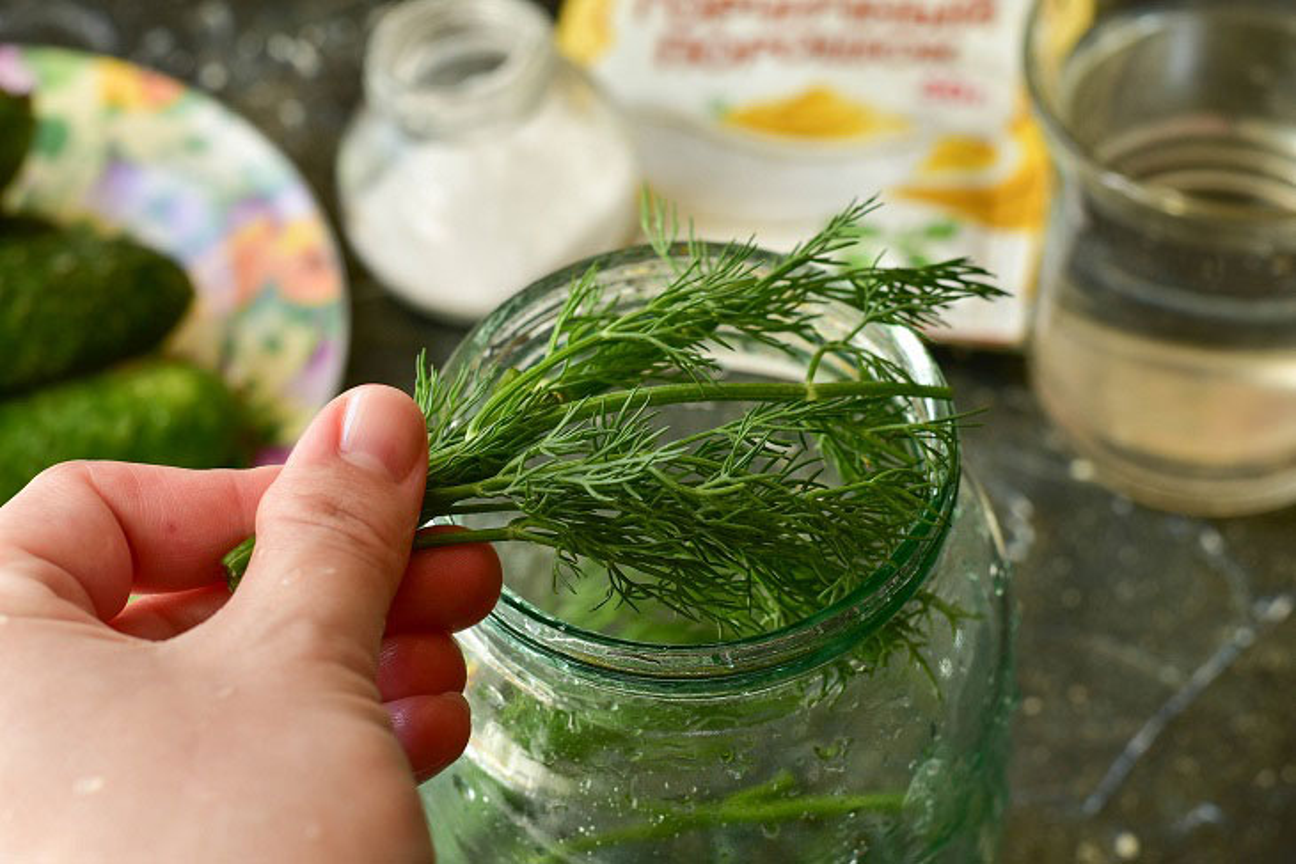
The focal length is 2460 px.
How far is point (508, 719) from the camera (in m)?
0.437
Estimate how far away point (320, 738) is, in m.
0.350
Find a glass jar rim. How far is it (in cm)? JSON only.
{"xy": [751, 648], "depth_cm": 39.2}
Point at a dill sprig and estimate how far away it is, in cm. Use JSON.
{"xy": [730, 476], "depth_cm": 40.0}
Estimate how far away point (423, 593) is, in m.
0.402
